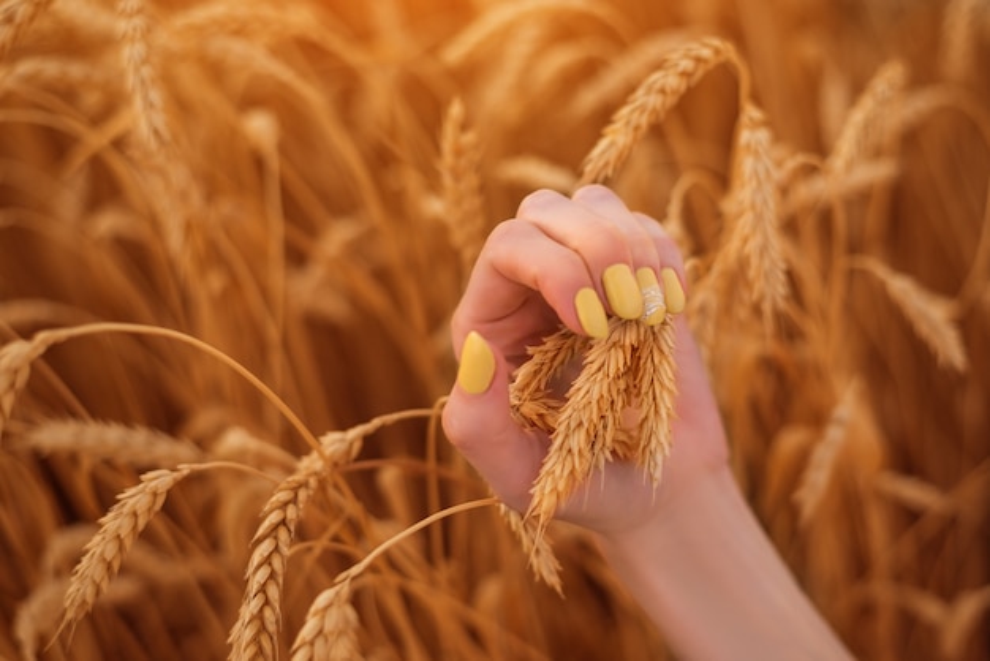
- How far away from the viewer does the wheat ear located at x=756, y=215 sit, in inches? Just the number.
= 16.5
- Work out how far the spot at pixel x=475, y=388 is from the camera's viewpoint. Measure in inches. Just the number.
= 14.0
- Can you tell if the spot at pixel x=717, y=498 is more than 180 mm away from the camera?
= Yes
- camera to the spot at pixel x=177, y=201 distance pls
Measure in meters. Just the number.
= 0.503
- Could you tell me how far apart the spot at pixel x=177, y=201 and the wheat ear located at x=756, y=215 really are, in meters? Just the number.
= 0.215
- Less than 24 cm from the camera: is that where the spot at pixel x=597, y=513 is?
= No
